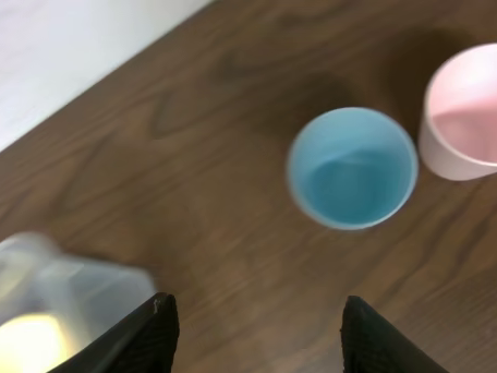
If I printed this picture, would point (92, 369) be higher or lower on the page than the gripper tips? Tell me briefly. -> Point (92, 369) is lower in the picture.
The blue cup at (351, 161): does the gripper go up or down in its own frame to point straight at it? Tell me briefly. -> Move the gripper down.
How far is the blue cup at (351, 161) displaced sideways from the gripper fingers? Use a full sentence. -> The side offset from the fingertips to the blue cup at (351, 161) works out to 7.9 centimetres right.
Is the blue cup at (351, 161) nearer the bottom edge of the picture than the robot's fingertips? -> No.
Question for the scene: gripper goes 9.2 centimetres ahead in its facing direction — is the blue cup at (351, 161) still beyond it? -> Yes
